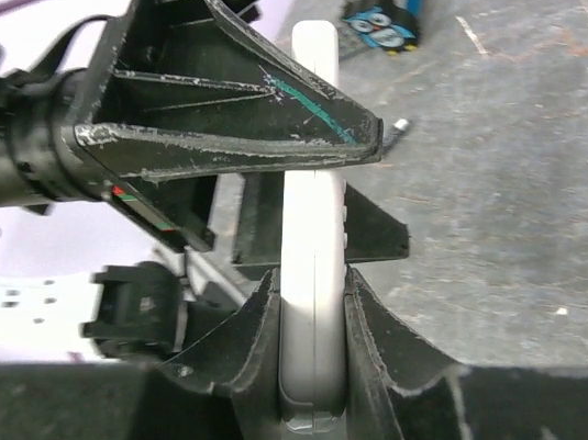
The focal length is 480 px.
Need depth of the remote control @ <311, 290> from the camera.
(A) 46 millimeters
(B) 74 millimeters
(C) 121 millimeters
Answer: C
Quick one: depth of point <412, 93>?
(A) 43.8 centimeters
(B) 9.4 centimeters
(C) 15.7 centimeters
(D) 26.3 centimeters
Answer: A
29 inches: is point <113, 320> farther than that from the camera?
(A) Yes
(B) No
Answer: B
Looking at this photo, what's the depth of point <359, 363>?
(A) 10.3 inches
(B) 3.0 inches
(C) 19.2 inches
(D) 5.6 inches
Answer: B
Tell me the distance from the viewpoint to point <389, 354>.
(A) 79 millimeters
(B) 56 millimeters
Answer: A
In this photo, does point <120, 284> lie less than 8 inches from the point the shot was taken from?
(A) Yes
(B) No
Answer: B
